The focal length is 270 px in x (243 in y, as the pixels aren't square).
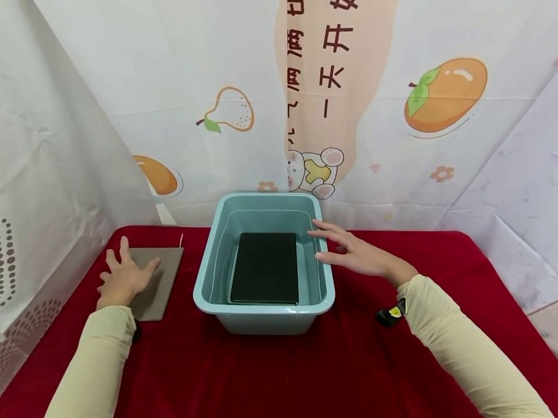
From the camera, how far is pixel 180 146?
22.94 inches

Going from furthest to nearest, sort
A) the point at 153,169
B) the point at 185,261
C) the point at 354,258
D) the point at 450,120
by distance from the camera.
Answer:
the point at 185,261
the point at 153,169
the point at 450,120
the point at 354,258

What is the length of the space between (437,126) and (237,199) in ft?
1.485

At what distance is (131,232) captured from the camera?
0.741 metres

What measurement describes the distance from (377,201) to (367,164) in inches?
5.27

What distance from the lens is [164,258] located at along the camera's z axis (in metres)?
0.669

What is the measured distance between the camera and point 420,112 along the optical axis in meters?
0.525

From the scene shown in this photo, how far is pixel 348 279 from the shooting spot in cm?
63.1

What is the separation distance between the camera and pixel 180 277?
0.640 m

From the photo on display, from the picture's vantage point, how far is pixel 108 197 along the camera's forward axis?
0.692 metres

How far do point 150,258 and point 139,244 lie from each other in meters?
0.064

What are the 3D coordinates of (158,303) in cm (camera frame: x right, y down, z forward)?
(-26.4, 23.0, 58.3)

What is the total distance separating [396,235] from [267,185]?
0.413m

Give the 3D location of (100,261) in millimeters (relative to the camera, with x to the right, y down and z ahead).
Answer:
(-448, 146, 667)

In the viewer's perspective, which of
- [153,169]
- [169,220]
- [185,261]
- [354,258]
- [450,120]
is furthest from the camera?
[169,220]

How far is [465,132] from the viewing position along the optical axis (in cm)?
55.0

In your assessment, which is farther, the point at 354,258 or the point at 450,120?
the point at 450,120

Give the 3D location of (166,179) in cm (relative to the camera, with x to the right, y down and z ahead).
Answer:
(-26.9, -7.9, 63.7)

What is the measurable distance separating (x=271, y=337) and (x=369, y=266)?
0.253 metres

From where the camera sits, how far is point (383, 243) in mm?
756

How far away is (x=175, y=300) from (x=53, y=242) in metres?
0.266

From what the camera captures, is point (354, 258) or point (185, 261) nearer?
point (354, 258)
